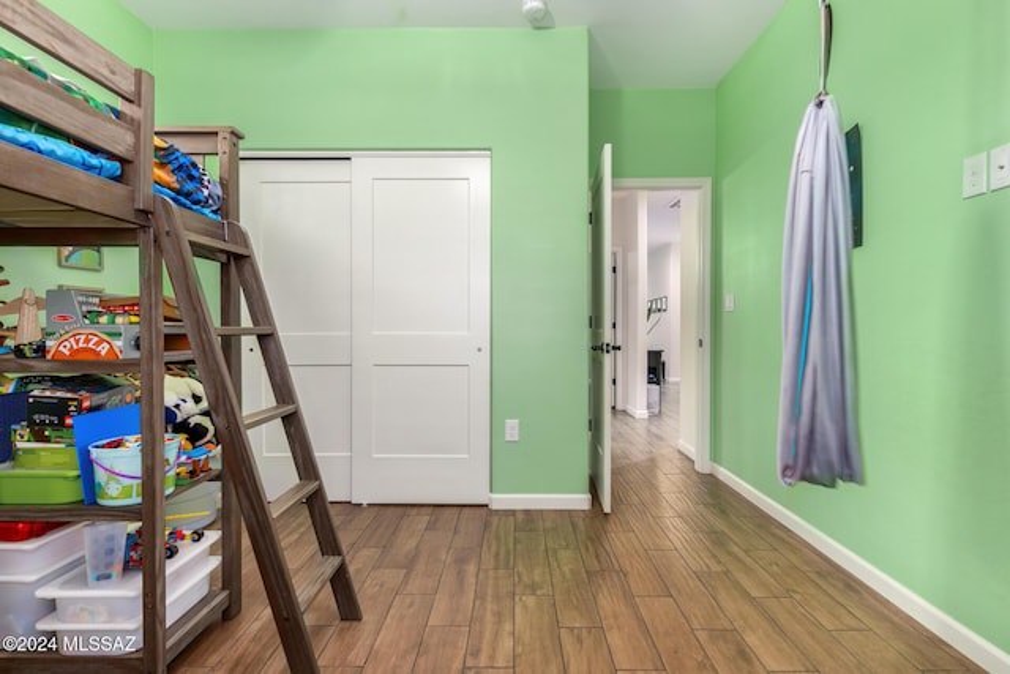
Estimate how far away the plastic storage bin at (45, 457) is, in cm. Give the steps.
Endpoints: (12, 455), (76, 457)
True size ≈ 17.2 cm
Size in pixels = √((76 - 12)² + (457 - 455)²) = 64 px
Focal length ≈ 490 px
Distance from the camera = focal length × true size / size in pixels = 490 × 17.2 / 64 = 131.7 cm
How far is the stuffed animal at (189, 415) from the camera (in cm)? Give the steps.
Endpoints: (177, 375), (195, 447)
True size ≈ 31.6 cm
Size in pixels = √((195 - 177)² + (447 - 375)²) = 74 px
Distance from the camera = focal length × true size / size in pixels = 490 × 31.6 / 74 = 209.2 cm
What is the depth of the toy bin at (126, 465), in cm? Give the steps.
Endpoints: (88, 451), (180, 451)
True size ≈ 23.6 cm
Size in pixels = 180 - 88 = 92 px
Distance from the camera = focal length × true size / size in pixels = 490 × 23.6 / 92 = 125.7 cm
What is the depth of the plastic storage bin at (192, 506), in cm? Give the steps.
Endpoints: (164, 506), (220, 506)
True size ≈ 27.7 cm
Size in pixels = 220 - 164 = 56 px
Distance from the camera = focal length × true size / size in pixels = 490 × 27.7 / 56 = 242.4 cm
